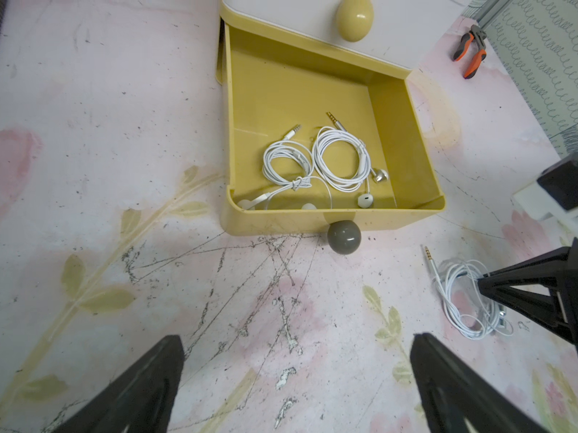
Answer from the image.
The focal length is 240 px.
Camera distance of the point at (186, 103)?
(A) 10.9 centimetres
(B) 23.6 centimetres
(B)
Which sits in front relative to the camera, the point at (20, 316) or the point at (548, 121)?
(A) the point at (20, 316)
(B) the point at (548, 121)
(A)
Estimate how far from the lens the point at (198, 233) is.
(A) 30.5 centimetres
(B) 13.2 centimetres
(C) 20.1 centimetres
(D) 8.7 centimetres
(C)
